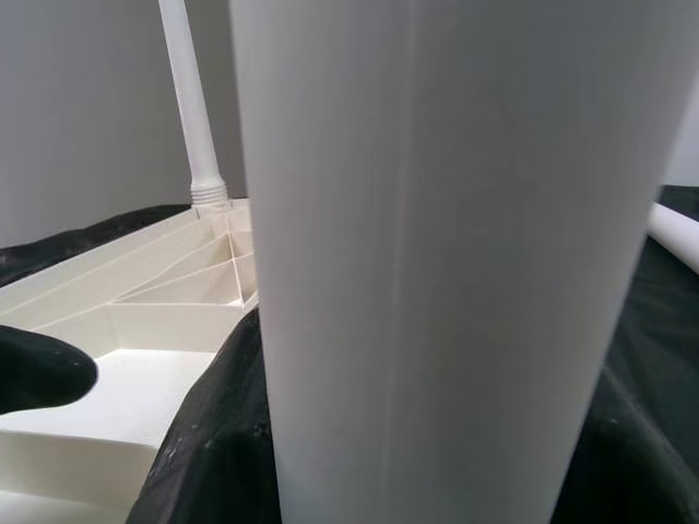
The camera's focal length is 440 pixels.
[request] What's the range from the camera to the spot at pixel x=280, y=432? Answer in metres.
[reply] Somewhere near 0.059 m.
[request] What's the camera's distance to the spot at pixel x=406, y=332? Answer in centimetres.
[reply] The depth is 5.2 cm.
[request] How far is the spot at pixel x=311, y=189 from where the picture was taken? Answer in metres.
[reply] Somewhere near 0.048 m.
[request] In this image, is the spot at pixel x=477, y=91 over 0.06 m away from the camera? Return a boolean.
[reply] false
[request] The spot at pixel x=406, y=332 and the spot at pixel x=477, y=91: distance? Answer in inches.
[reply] Estimated: 1.1 in.
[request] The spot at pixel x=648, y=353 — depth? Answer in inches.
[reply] Around 8.7 in.
